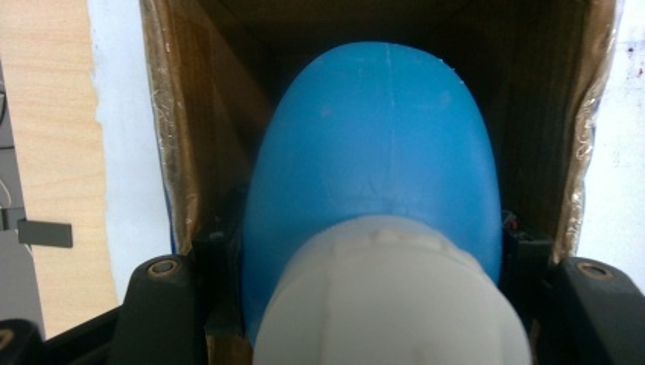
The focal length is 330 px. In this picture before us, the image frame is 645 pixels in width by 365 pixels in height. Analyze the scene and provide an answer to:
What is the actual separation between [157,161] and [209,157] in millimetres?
198

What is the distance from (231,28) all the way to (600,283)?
130 millimetres

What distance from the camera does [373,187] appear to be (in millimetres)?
68

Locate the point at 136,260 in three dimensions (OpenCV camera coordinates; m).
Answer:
(-0.153, 0.063, 0.268)

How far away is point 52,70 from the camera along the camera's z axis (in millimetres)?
250

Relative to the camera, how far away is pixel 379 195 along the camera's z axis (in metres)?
0.07

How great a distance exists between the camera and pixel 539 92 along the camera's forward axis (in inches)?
3.51

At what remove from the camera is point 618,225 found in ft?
0.81

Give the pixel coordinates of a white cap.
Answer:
(388,297)

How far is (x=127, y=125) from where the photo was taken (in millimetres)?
244

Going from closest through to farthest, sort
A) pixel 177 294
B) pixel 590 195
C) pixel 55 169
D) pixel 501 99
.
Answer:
pixel 177 294
pixel 501 99
pixel 590 195
pixel 55 169

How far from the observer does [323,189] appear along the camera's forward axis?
69mm

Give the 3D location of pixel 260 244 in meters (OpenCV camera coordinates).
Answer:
(-0.014, 0.013, 0.072)

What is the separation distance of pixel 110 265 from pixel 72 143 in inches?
4.15

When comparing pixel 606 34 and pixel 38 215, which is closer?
pixel 606 34

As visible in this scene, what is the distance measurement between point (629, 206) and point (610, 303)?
25.5 cm

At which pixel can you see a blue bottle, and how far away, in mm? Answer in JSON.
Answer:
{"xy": [373, 152], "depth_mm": 69}

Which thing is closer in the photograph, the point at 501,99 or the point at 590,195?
the point at 501,99

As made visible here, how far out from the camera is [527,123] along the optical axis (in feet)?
0.31
